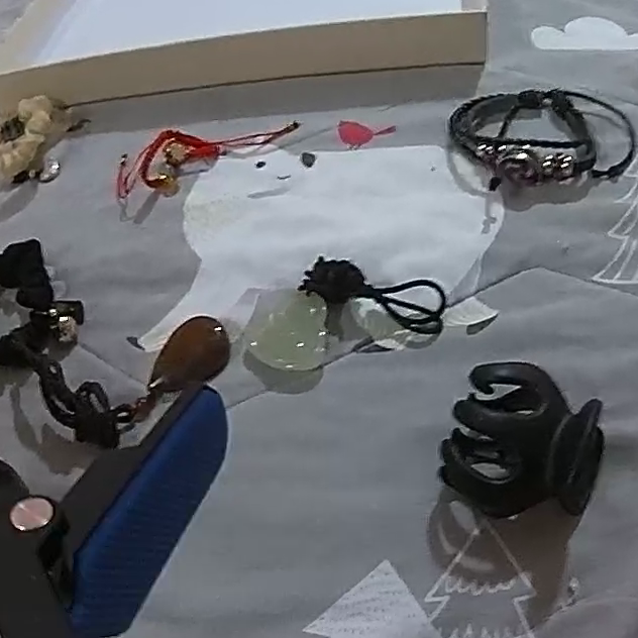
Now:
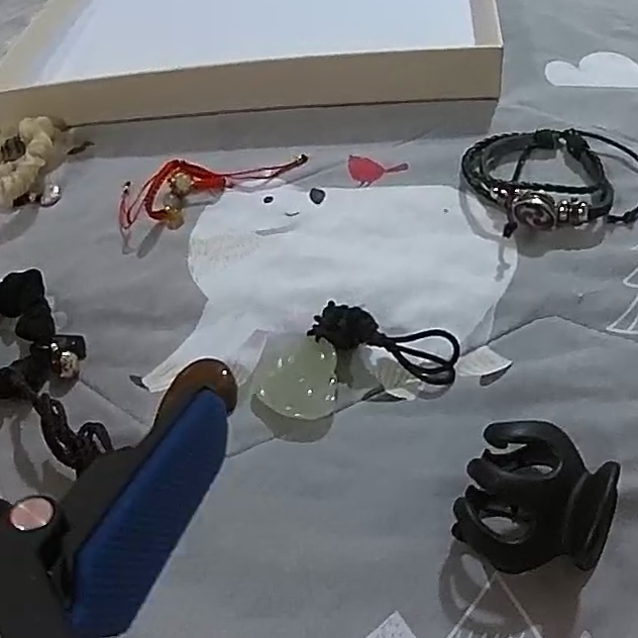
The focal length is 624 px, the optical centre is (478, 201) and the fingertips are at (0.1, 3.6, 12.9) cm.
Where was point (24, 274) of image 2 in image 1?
[24, 244]
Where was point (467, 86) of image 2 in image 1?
[454, 51]
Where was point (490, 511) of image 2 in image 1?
[477, 457]
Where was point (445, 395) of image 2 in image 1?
[433, 344]
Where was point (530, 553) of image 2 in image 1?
[516, 496]
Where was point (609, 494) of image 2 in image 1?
[590, 431]
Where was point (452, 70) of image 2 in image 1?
[439, 36]
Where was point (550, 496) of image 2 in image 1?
[534, 436]
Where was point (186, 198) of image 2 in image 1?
[182, 167]
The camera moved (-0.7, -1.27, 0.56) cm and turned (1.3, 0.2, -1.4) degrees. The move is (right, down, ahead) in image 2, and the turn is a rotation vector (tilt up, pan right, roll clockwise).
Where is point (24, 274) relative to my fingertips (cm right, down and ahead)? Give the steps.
Same point in image 1: (24, 244)
Lens distortion: too large to triangulate
Depth by eye ≈ 22.6 cm
Right of the camera ≈ -20.5 cm
Down from the camera ≈ 3.3 cm
From the fingertips = (right, down, depth) − fingertips = (-20.5, 3.3, 22.6) − (0.1, 3.6, 12.9) = (-20.6, -0.3, 9.7) cm
If I closed now, would that point be between the fingertips? no
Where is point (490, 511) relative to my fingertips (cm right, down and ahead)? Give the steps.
Same point in image 1: (477, 457)
Lens distortion: too large to triangulate
Depth by eye ≈ 16.8 cm
Right of the camera ≈ 0.4 cm
Down from the camera ≈ 9.2 cm
From the fingertips = (right, down, depth) − fingertips = (0.4, 9.2, 16.8) − (0.1, 3.6, 12.9) = (0.3, 5.6, 3.9) cm
If I closed now, would that point be between the fingertips? no
